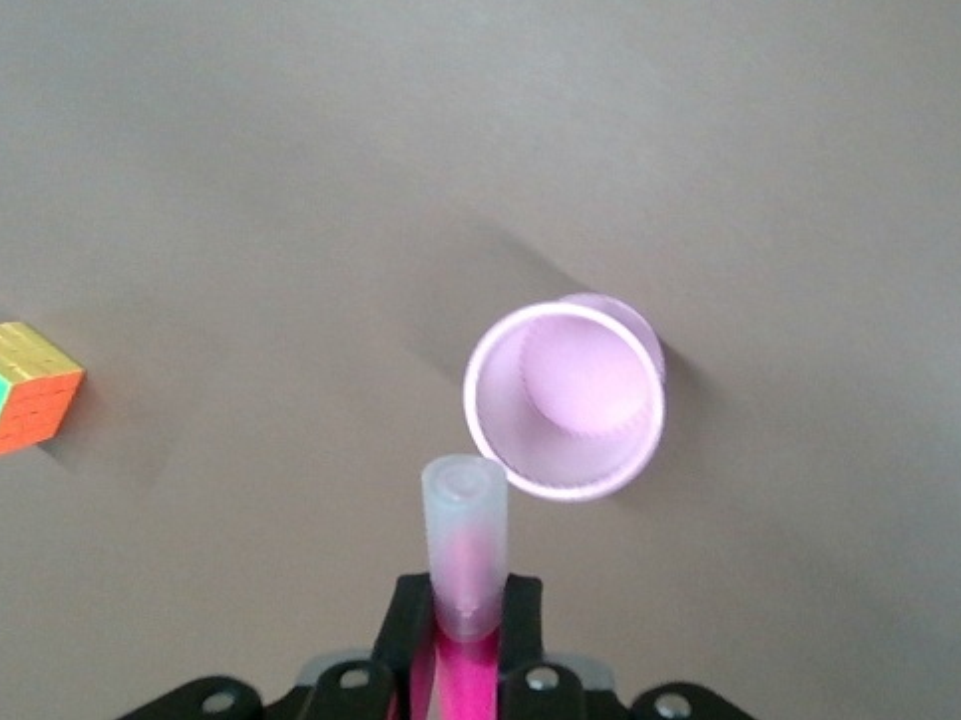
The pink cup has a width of 8.9 centimetres.
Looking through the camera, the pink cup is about 43.4 centimetres away.
